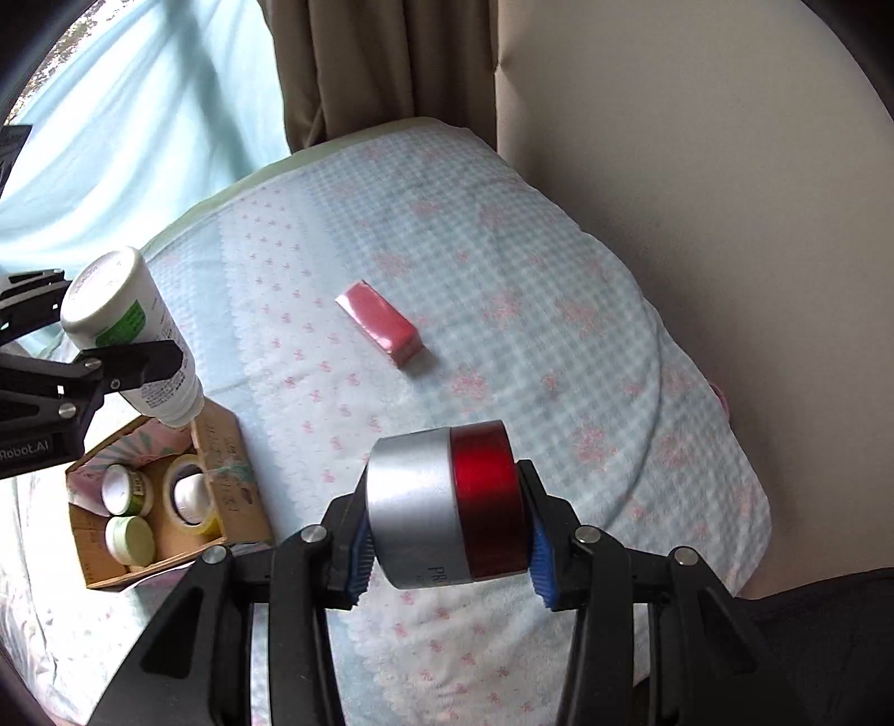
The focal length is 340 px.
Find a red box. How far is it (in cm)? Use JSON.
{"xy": [395, 336], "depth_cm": 35.0}
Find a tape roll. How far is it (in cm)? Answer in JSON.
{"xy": [184, 464], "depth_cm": 30.1}
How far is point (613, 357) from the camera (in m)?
0.367
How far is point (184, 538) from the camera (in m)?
0.301
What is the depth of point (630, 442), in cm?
32.7
